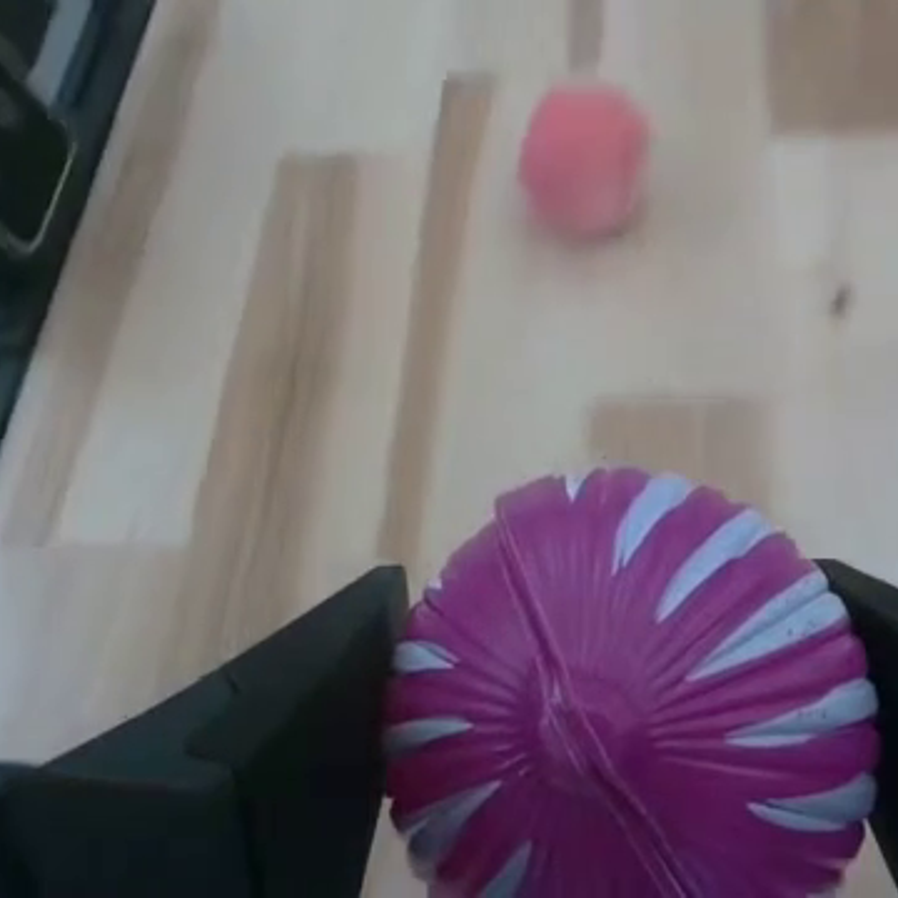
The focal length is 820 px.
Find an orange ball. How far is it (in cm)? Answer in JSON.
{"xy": [584, 148], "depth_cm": 17.7}
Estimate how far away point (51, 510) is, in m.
0.18
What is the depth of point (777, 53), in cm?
21.3
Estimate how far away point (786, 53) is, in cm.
21.2
